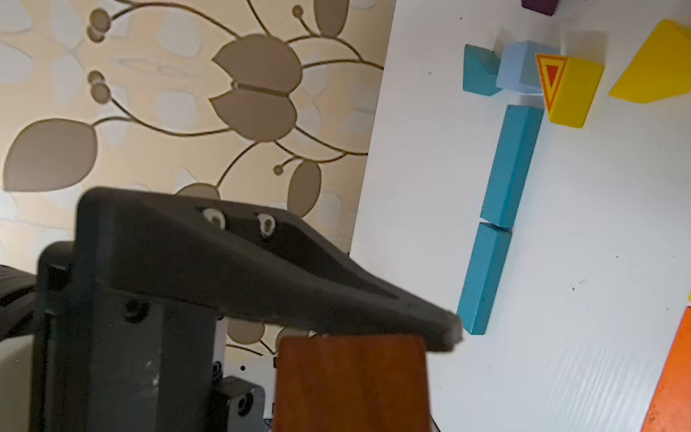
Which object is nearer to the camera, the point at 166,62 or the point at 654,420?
the point at 654,420

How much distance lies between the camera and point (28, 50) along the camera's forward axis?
0.628m

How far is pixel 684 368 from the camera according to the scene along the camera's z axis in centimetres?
21.1

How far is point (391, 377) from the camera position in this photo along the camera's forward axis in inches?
3.26

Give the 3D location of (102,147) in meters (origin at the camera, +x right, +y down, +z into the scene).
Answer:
(-0.367, -0.093, 0.680)

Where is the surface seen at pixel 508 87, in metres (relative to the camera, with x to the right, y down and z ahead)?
(0.126, -0.090, 0.353)

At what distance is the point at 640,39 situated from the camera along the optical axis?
271mm

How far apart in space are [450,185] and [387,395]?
15.21 inches

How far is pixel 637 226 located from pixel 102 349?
275 millimetres

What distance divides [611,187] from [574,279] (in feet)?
0.195

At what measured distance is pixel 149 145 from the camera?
27.41 inches

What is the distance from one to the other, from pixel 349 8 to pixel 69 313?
0.697 m

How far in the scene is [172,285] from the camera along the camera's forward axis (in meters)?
0.102

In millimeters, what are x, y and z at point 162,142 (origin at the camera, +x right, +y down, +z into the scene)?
(-283, -103, 701)

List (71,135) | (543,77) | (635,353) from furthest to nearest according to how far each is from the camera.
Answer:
1. (71,135)
2. (543,77)
3. (635,353)

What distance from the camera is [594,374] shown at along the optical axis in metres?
0.270

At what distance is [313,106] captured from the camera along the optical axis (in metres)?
0.743

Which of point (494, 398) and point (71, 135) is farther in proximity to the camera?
point (71, 135)

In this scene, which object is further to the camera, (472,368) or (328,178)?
(328,178)

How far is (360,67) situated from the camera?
0.746 meters

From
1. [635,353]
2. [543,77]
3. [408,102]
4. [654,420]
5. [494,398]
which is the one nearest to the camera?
[654,420]

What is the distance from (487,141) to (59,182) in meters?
0.623

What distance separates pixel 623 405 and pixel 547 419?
0.204 ft
